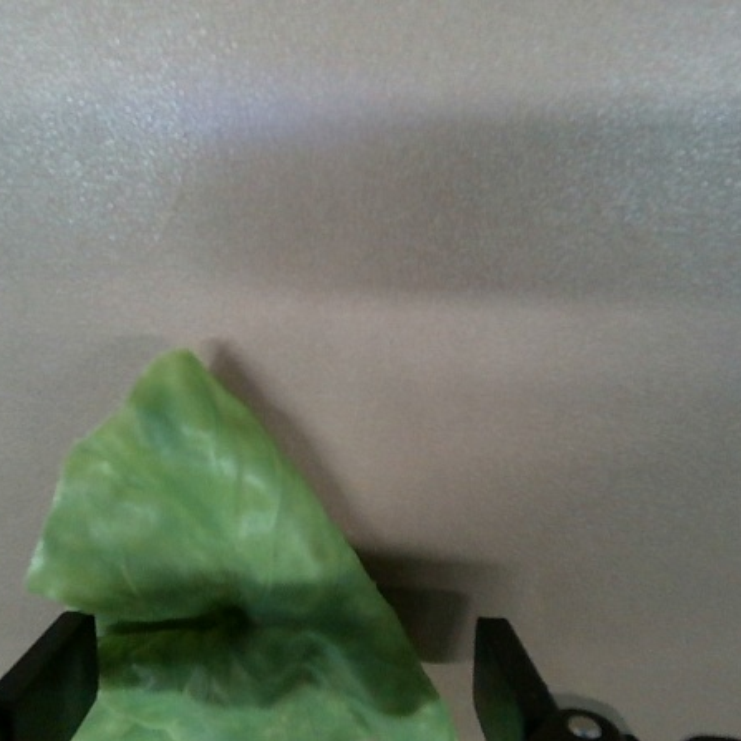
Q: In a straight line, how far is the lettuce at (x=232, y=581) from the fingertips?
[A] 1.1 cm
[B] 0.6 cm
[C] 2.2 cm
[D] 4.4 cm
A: D
